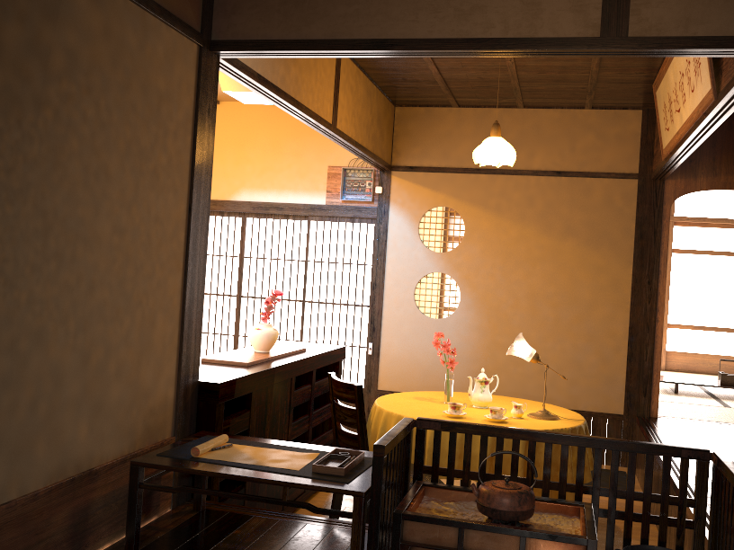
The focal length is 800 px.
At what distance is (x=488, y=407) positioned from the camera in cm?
512

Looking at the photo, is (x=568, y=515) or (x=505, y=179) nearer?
(x=568, y=515)

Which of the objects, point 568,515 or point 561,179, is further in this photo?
point 561,179

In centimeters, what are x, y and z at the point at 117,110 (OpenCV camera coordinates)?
(-89, -59, 284)

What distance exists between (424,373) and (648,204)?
2420mm

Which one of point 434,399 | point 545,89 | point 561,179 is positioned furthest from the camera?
point 561,179

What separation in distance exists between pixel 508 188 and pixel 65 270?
5.02 metres

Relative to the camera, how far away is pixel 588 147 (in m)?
6.87

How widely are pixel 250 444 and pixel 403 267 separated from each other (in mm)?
4135

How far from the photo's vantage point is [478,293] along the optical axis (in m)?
7.08

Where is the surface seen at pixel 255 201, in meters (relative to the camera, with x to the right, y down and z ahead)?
(-1.06, -0.70, 7.58)

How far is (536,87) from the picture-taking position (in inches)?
247

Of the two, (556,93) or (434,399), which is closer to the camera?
(434,399)

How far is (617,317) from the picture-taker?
6806mm

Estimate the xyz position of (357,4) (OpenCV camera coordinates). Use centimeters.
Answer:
(-4, -114, 335)

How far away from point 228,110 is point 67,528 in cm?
555

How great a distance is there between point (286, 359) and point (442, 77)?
2677 mm

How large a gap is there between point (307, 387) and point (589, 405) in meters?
3.01

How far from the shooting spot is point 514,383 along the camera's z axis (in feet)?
23.0

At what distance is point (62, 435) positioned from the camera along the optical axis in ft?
8.70

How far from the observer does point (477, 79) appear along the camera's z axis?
6.14 m

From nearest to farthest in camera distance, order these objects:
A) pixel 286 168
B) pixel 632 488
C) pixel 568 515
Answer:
pixel 568 515 → pixel 632 488 → pixel 286 168

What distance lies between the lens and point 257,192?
299 inches
